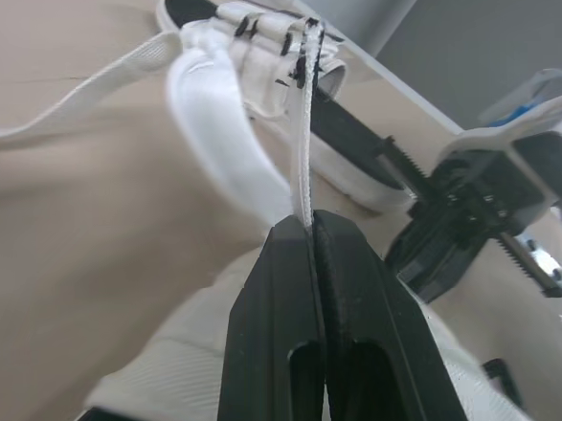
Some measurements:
[request] how far away is point (511,169) from the camera in this shot
(in millimetres) Number only.
[reply] 189
[request] Camera-to-point (452,407) range (millimetres)? Number only.
[reply] 52
[request] What's the distance to point (185,78) from the camera position (millimetres)? Number only.
[reply] 126
[request] Depth check: is point (484,222) in front of point (334,384) from the camera's point of view?
[reply] no
